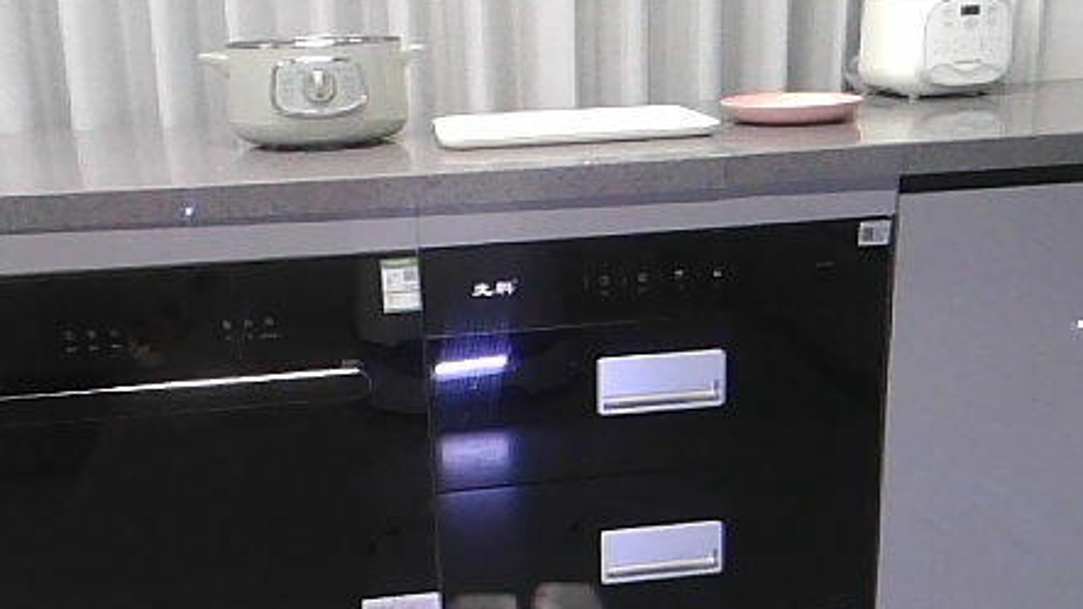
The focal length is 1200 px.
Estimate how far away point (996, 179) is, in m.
1.47
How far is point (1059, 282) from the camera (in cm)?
151.9
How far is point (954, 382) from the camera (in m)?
1.54
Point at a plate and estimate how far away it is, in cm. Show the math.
Location: (756, 106)
Edges: (722, 107), (856, 107)
Size in pixels = 856 - 722 = 134 px
Real size ≈ 17.9 cm
Depth = focal length · real size / size in pixels = 1200 · 17.9 / 134 = 160.3 cm
